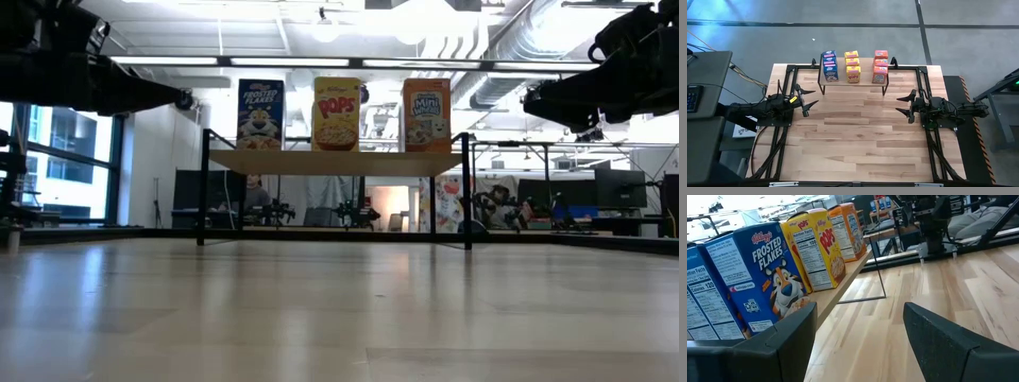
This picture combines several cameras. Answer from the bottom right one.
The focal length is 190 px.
Would the tool's pointing direction hit within 4 centimeters of the cereal boxes @ 774,271? Answer yes or no. -> no
Looking at this photo, what's the depth of the cereal boxes @ 774,271? Tell me briefly. -> Looks like 20.3 centimeters.
